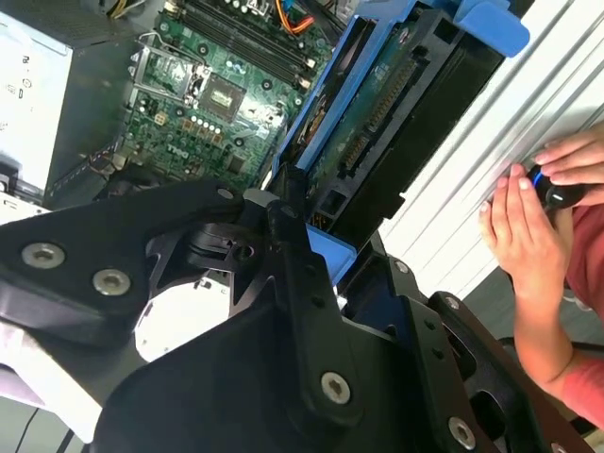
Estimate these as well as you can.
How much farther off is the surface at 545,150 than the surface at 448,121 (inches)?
12.9 in.
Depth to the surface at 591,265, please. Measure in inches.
27.5 in, roughly.
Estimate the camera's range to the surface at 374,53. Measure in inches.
It's about 5.3 in away.
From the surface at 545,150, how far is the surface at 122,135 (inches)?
Best guess: 19.9 in.
